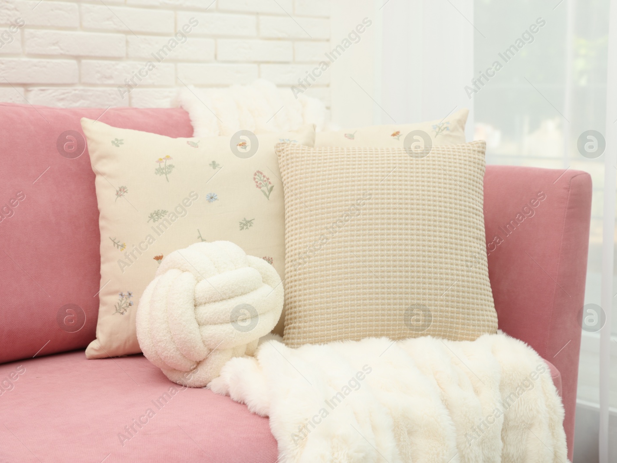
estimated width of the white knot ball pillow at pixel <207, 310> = 26 cm
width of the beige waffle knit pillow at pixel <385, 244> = 38 cm
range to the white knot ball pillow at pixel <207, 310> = 144 cm
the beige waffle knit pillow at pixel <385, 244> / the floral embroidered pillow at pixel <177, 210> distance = 39 cm
